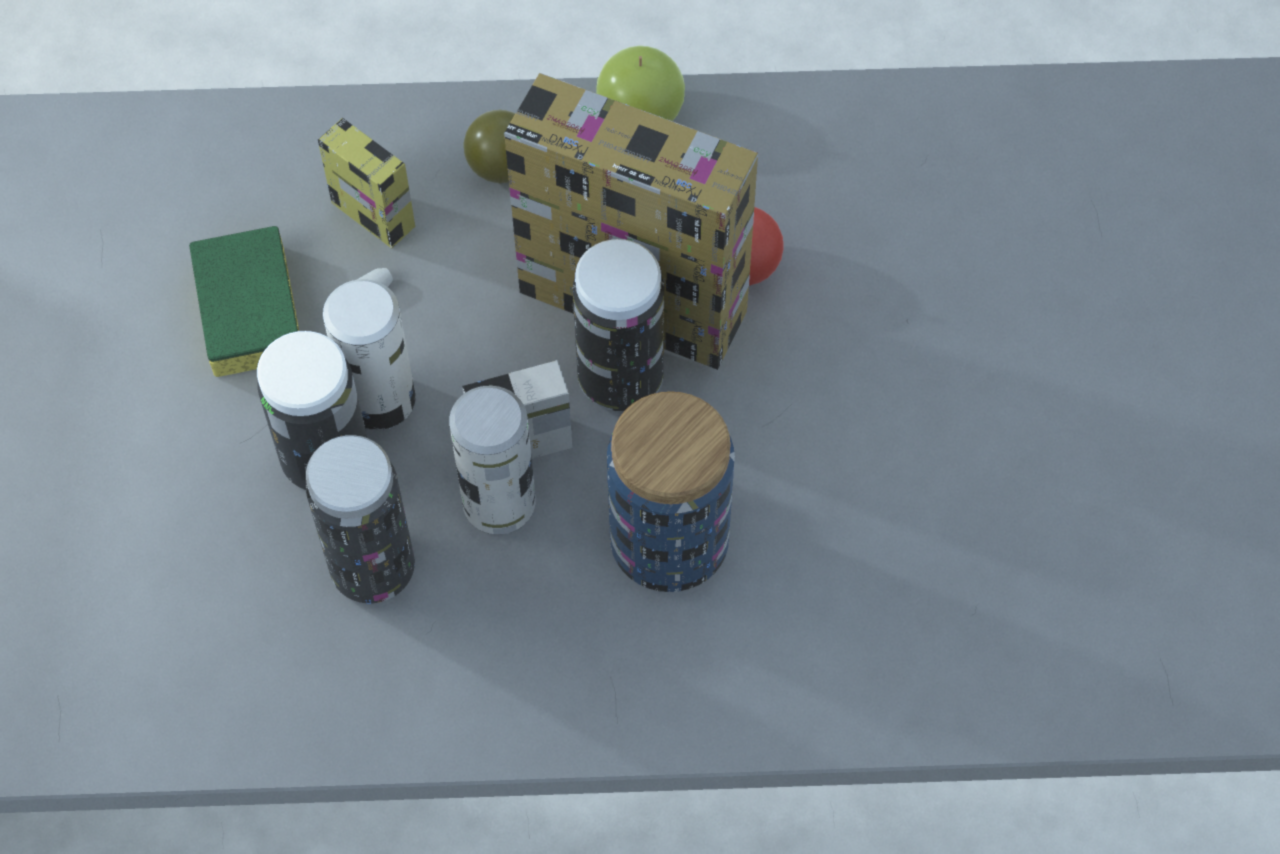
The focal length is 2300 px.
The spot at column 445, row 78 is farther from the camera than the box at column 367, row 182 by 1.1 m.
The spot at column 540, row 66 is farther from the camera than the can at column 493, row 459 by 1.2 m.
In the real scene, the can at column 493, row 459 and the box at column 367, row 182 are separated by 0.3 m, point to point.
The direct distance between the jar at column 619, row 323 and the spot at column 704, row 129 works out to 0.3 m.
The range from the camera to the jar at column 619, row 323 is 1.6 m.
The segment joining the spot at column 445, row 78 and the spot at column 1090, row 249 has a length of 1.2 m.
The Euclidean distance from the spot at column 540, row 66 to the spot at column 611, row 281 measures 1.3 m.
